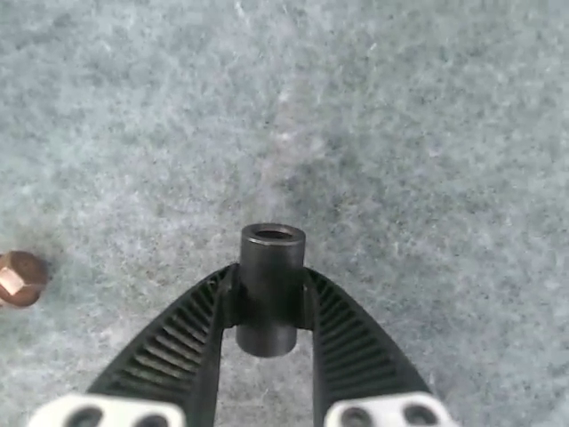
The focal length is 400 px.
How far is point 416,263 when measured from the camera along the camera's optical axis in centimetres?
14.6

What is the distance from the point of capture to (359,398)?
0.081 metres

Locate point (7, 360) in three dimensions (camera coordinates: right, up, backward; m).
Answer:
(-0.103, -0.053, -0.144)

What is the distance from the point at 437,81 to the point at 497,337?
9.6 cm

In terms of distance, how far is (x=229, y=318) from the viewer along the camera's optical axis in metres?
0.115

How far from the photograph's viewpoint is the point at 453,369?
0.147 meters

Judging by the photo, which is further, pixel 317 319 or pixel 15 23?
pixel 15 23

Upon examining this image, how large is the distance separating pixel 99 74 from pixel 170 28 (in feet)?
0.099

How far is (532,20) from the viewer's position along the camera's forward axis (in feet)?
0.475

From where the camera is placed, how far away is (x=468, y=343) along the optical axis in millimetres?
147

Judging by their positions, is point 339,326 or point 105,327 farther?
point 105,327

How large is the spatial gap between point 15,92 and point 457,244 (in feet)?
0.551

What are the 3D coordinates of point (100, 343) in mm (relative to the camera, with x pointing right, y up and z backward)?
(-69, -46, -144)

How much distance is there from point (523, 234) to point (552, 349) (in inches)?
1.73

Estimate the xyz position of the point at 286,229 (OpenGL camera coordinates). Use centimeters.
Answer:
(-0.2, -0.5, -12.4)

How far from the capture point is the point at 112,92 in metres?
0.143

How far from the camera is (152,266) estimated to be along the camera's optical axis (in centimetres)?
14.5

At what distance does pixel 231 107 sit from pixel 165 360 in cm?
9.0

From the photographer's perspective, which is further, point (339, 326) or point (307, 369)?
point (307, 369)

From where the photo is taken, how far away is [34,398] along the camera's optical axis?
0.144 metres

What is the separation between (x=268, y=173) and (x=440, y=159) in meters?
0.062
